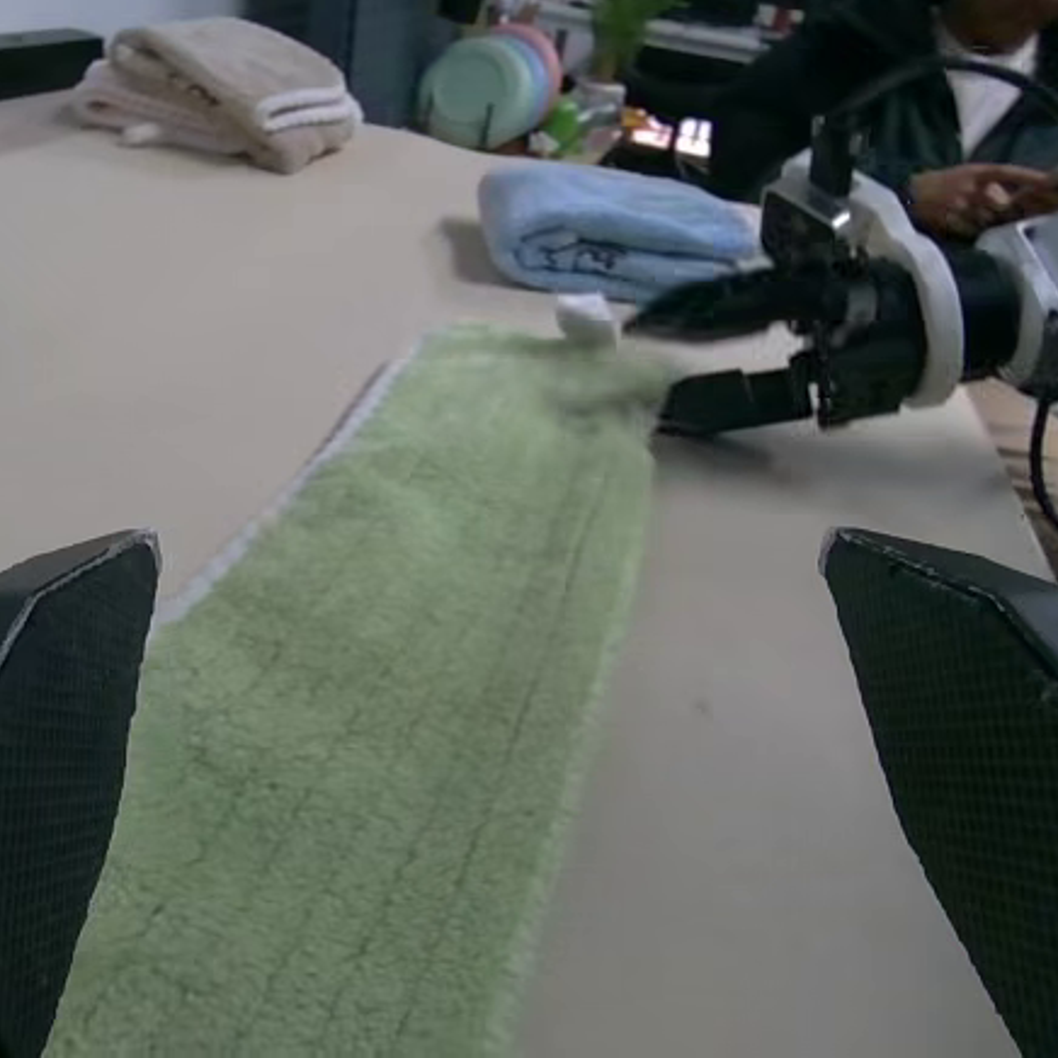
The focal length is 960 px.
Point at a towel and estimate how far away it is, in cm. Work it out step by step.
Pixel: (265, 88)
Opposite edges: (147, 26), (344, 141)
Size in the image = sqrt((344 - 147)^2 + (141 - 26)^2) = 228 px
Physical size: about 15.5 cm
Depth = focal length * physical size / size in the image = 960 * 15.5 / 228 = 65.3 cm
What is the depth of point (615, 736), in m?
0.24
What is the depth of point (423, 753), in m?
0.22
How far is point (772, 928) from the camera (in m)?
0.20
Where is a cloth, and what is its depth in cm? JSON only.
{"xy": [615, 234], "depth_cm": 52.7}
